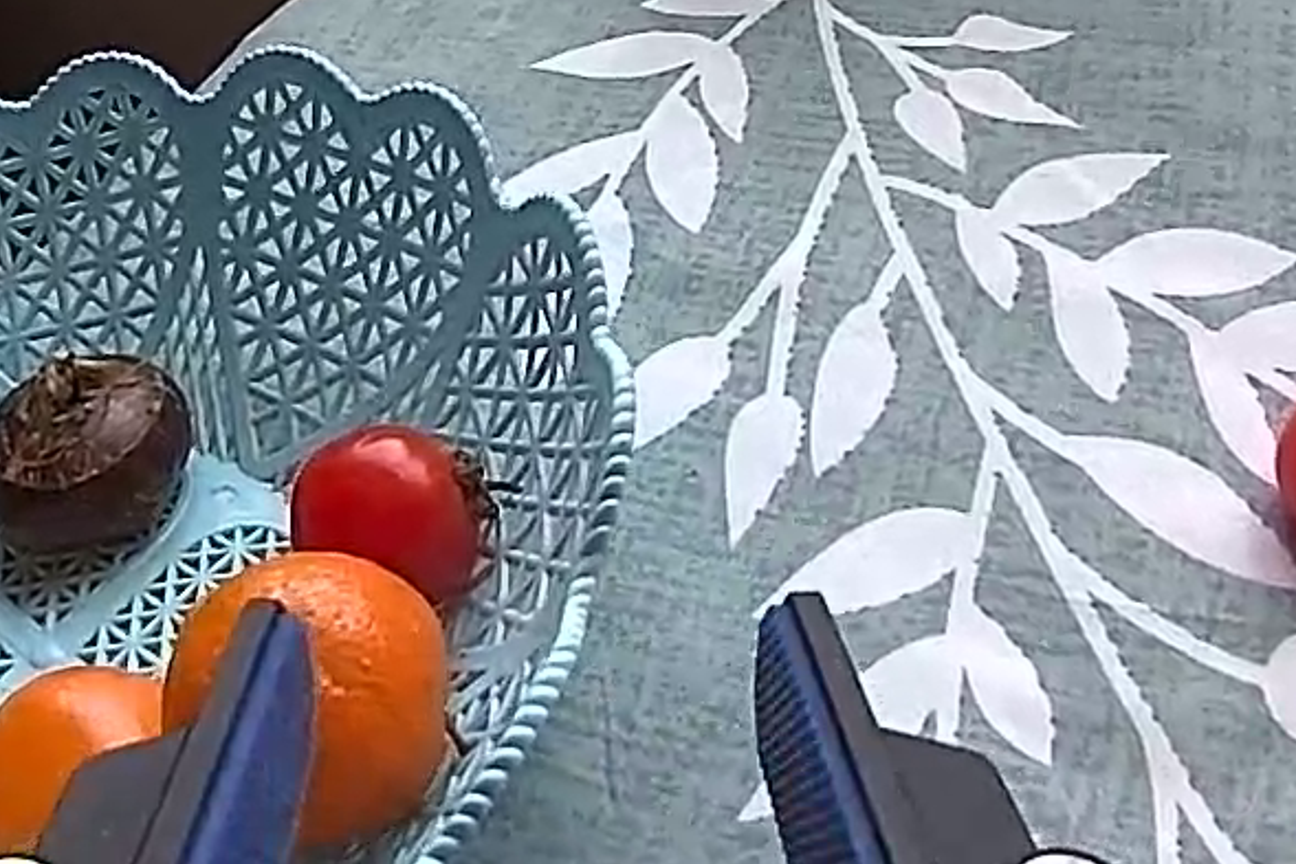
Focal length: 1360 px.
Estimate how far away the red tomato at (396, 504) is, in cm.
19.8
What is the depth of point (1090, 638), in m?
0.185
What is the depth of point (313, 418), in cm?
24.6
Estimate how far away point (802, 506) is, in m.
0.216
